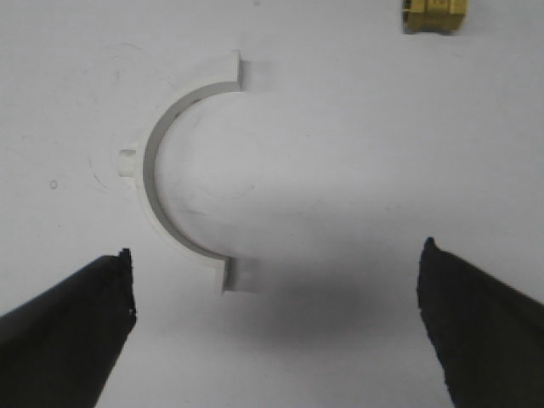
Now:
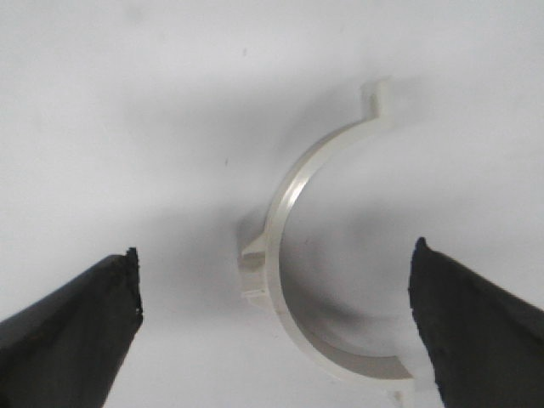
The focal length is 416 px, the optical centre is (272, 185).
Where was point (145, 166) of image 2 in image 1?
out of view
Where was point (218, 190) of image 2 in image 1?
out of view
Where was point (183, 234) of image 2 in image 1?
out of view
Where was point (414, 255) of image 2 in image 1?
on the gripper
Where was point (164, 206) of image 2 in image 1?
out of view
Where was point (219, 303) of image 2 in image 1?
out of view
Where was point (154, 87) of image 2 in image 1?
out of view
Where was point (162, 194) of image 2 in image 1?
out of view
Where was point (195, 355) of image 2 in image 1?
out of view
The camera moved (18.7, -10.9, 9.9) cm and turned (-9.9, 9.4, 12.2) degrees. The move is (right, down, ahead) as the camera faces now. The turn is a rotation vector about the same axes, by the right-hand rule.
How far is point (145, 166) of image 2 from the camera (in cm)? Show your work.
Match in image 1: out of view, so can't triangulate
Depth ≈ 18.6 cm
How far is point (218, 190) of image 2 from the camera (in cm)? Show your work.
Match in image 1: out of view, so can't triangulate
Depth ≈ 19.1 cm
